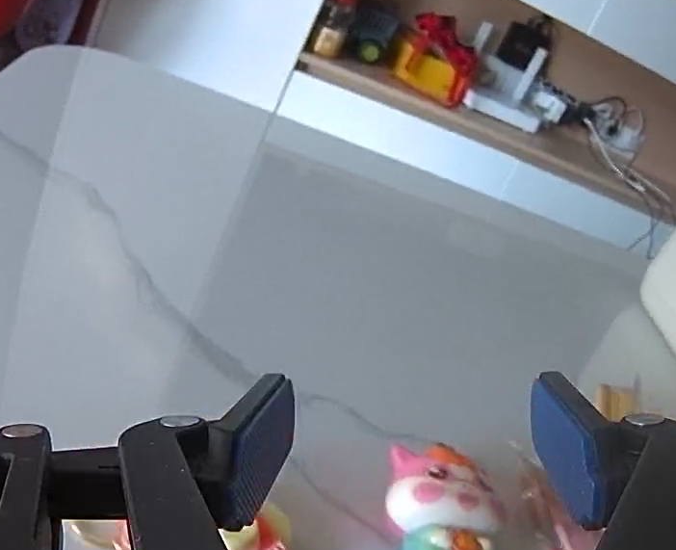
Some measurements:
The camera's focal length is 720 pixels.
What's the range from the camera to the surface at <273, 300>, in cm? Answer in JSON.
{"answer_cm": 37.9}

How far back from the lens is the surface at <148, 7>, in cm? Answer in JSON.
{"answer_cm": 133.1}

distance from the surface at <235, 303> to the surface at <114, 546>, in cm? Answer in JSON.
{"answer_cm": 16.5}

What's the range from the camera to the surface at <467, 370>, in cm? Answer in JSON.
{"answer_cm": 39.5}

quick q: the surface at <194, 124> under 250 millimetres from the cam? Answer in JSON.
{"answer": false}

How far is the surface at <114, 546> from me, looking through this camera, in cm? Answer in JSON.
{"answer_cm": 21.6}

